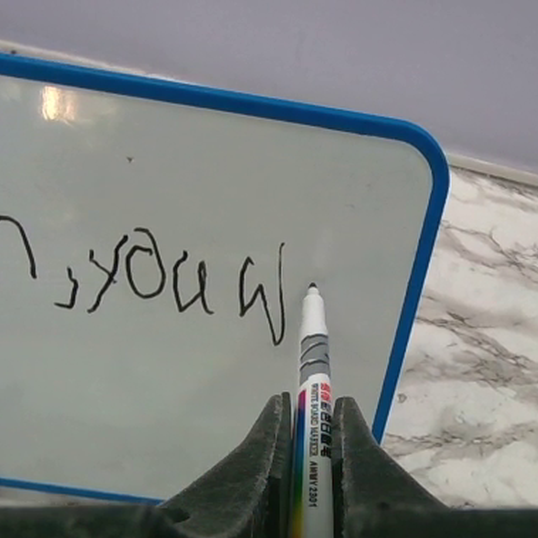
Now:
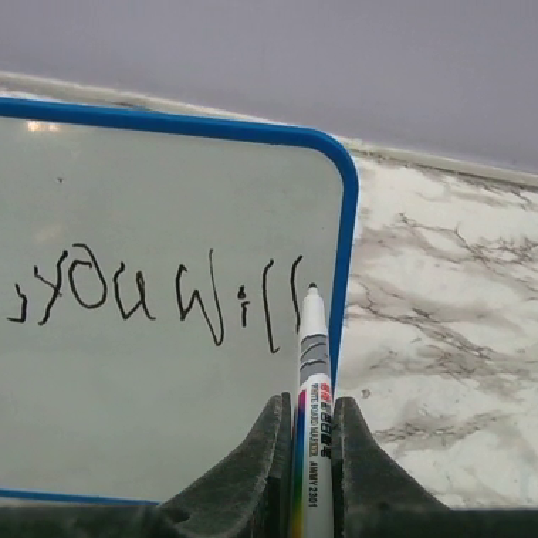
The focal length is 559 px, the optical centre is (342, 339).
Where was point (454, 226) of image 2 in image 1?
[489, 230]
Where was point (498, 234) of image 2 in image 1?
[533, 241]
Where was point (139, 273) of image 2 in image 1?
[202, 263]
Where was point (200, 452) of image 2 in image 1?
hidden
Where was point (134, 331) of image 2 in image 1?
[187, 324]
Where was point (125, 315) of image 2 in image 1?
[181, 307]
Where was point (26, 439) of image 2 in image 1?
[60, 431]
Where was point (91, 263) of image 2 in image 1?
[152, 250]
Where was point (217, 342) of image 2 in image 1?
[276, 341]
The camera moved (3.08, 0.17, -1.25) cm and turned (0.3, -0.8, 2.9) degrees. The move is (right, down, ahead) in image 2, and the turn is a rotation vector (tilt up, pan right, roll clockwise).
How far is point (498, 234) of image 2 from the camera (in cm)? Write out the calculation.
Same point in image 1: (533, 241)
Lens distortion: small
Corrected for the turn = (533, 241) rotated by (-0.3, 0.8, -2.9) degrees = (536, 234)
Shift in x = 536 - 498 = 38 px
Pixels from centre = 536 - 342 = 194 px
Depth = (focal length * move right - pixels from centre * move ahead) / shift = (559 * 3.08 - 194 * (-1.25)) / 38 = (1721.72 - (-242.5)) / 38 = 1964.22 / 38 = 51.7 cm
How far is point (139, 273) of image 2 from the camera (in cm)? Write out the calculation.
Same point in image 1: (202, 263)
Lens distortion: small
Corrected for the turn = (202, 263) rotated by (-0.3, 0.8, -2.9) degrees = (207, 273)
Shift in x = 207 - 139 = 68 px
Pixels from centre = 207 - 342 = -135 px
Depth = (focal length * move right - pixels from centre * move ahead) / shift = (559 * 3.08 - (-135) * (-1.25)) / 68 = (1721.72 - 168.75) / 68 = 1552.97 / 68 = 22.8 cm
